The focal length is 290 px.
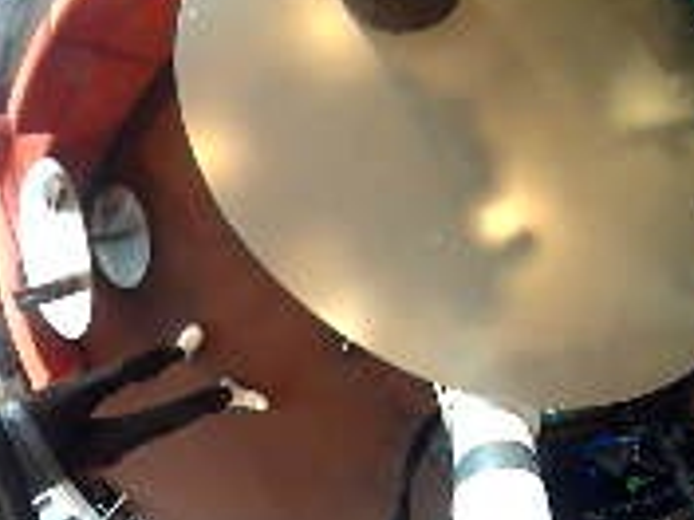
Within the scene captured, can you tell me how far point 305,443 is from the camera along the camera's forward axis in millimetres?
1347

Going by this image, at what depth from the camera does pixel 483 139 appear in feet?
0.839

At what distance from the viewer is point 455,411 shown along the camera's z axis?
33.4cm

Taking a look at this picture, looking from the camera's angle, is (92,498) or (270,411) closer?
(270,411)

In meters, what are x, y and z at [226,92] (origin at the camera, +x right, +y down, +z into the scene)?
(-0.136, -0.203, 0.313)

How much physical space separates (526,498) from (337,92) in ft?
1.345

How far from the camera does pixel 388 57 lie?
265mm

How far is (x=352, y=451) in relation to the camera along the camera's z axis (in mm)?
1282

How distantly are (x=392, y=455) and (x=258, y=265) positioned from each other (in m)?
1.110

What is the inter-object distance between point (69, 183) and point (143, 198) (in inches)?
19.63

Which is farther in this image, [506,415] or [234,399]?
[234,399]

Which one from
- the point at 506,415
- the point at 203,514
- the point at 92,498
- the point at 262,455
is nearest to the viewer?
the point at 506,415

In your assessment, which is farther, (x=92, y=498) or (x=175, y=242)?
(x=92, y=498)

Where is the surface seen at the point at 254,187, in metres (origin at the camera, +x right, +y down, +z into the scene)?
(-0.102, -0.085, 0.323)

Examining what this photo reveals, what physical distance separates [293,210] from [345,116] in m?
0.111

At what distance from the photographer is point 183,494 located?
183.9cm

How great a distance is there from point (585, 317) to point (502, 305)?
9.2 centimetres

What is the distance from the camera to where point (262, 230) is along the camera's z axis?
329 mm

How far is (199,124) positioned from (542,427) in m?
0.628

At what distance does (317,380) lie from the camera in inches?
49.87

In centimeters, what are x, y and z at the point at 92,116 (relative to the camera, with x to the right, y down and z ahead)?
(-116.4, -74.4, 103.6)

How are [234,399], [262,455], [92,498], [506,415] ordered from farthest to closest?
[92,498], [262,455], [234,399], [506,415]

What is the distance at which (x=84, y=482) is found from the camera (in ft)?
7.935
